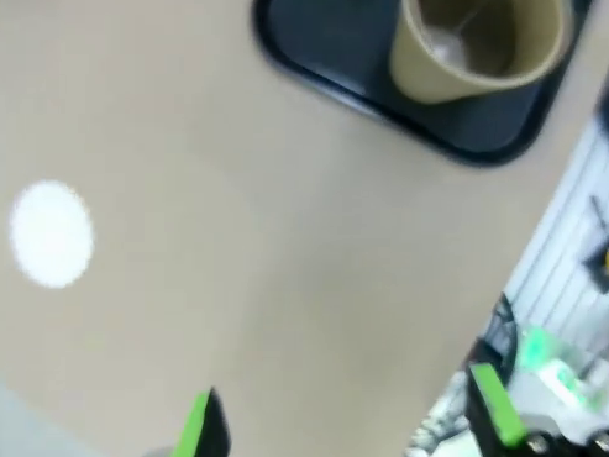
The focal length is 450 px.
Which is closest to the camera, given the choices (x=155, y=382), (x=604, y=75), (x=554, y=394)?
(x=604, y=75)

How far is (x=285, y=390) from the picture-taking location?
0.40 metres

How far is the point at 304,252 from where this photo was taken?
374 millimetres

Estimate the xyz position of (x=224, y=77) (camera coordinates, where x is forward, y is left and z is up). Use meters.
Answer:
(0.353, 0.067, 0.124)

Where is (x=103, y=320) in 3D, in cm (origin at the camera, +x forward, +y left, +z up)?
(39.6, 19.2, -8.8)

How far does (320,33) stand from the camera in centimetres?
34.0

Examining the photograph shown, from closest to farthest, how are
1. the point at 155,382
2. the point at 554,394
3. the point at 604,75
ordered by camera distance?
1. the point at 604,75
2. the point at 155,382
3. the point at 554,394

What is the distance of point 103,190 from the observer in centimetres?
37.5

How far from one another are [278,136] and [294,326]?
0.16 m

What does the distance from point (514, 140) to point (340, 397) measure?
0.28m

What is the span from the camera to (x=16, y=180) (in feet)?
1.24

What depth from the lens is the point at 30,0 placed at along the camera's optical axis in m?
0.35

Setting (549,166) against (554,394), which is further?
(554,394)

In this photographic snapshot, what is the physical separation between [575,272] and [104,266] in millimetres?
542

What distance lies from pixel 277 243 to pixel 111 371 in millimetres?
214

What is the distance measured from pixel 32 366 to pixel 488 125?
50.9 centimetres

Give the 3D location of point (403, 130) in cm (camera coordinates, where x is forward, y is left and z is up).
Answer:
(35.0, -7.9, 7.9)

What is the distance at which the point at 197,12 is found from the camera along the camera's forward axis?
0.34 m

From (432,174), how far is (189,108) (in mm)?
208

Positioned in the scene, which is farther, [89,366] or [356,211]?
[89,366]

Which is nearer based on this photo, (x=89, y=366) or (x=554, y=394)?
(x=89, y=366)

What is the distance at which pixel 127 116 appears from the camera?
14.27 inches

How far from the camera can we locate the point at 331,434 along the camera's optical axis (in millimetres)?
403
